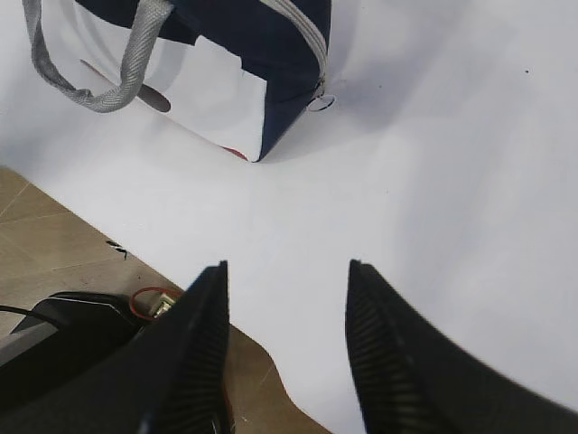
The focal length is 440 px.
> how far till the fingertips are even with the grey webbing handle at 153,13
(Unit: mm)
The grey webbing handle at 153,13: 208 mm.
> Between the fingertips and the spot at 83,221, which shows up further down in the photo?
In the photo, the fingertips appear further down.
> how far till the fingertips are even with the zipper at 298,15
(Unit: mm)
The zipper at 298,15: 235 mm.
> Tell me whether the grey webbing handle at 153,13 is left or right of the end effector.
Going by the photo, left.
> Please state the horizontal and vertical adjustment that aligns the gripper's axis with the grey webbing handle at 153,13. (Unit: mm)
It's 79 mm to the left and 64 mm up in the gripper's frame.
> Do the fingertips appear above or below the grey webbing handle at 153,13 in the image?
The fingertips appear below the grey webbing handle at 153,13 in the image.
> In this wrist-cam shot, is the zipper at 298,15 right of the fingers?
yep
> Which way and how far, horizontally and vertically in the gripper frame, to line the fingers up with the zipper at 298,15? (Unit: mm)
The in-plane displacement from the gripper axis to the zipper at 298,15 amounts to 13 mm to the right and 62 mm up.
